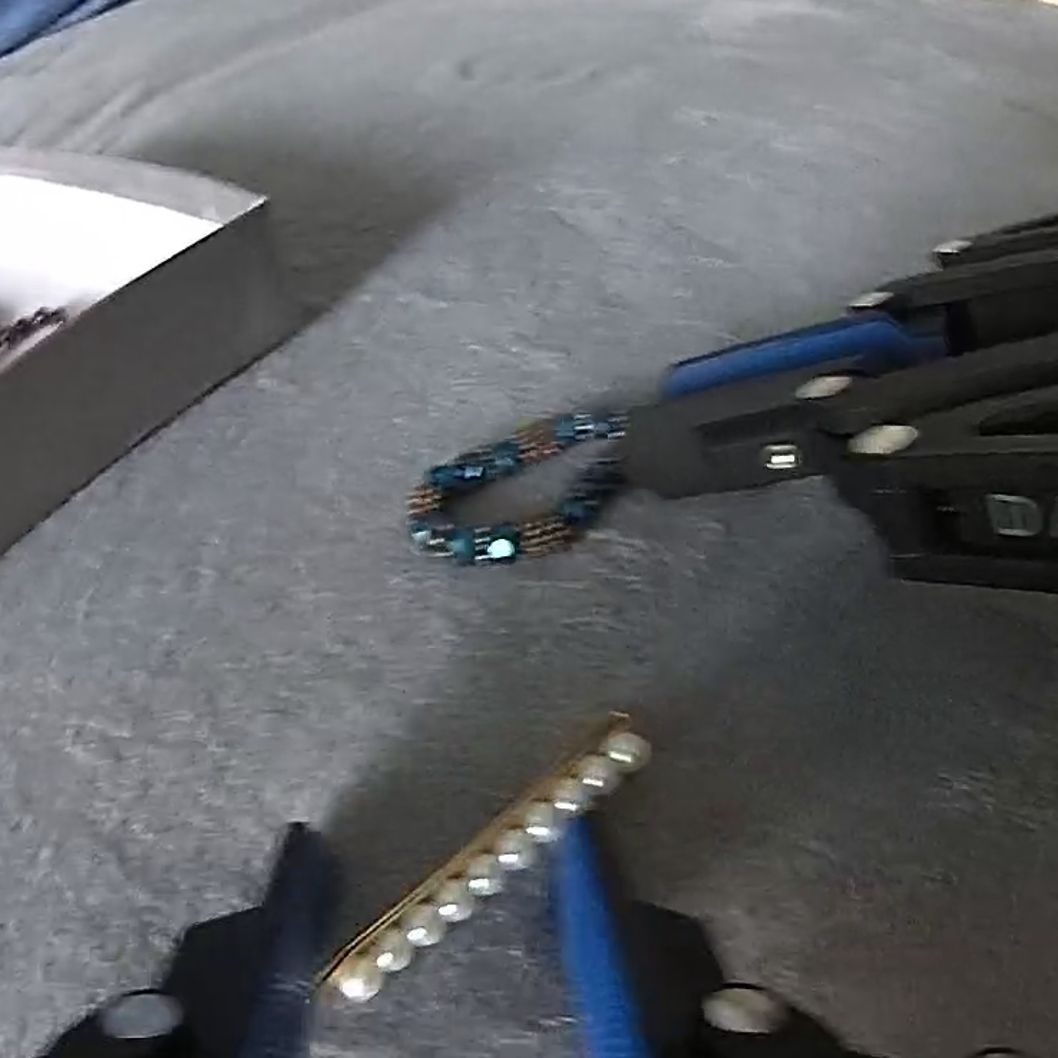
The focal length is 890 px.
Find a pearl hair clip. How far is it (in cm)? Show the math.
Position in the image: (515, 839)
Edge pixels: (336, 995), (637, 734)
Apparent span = √((637 - 336)² + (995 - 734)²) = 398 px
Actual span ≈ 5.6 cm
Distance = focal length × actual span / apparent span = 890 × 5.6 / 398 = 12.5 cm
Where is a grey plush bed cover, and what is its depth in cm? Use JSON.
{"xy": [546, 159], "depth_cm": 26.7}
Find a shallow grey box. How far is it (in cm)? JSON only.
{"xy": [36, 425], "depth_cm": 16.2}
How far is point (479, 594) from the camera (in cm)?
15.2
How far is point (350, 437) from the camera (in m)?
0.181
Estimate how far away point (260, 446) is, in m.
0.183
